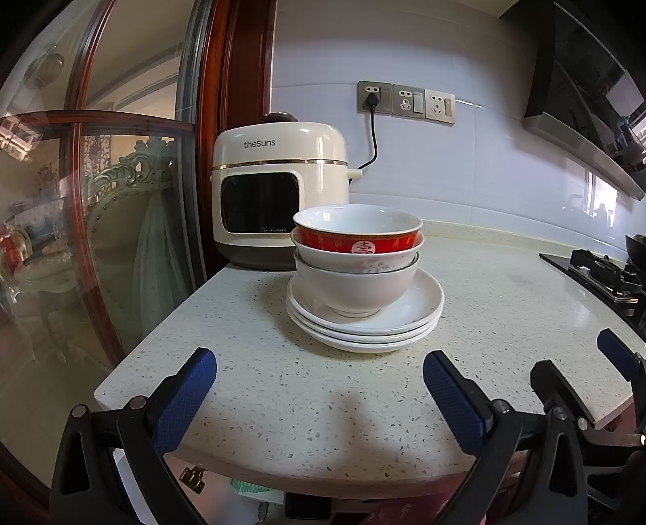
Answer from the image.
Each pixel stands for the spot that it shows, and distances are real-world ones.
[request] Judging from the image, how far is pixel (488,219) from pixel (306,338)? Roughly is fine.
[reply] 0.65 metres
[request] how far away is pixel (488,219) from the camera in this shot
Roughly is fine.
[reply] Estimated at 0.58 metres.
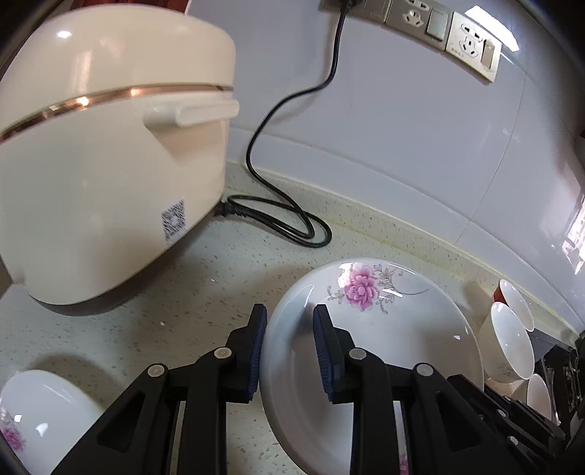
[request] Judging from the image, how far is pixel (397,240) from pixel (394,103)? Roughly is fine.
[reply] 0.21 metres
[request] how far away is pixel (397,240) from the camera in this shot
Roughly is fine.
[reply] Estimated at 0.33 metres.
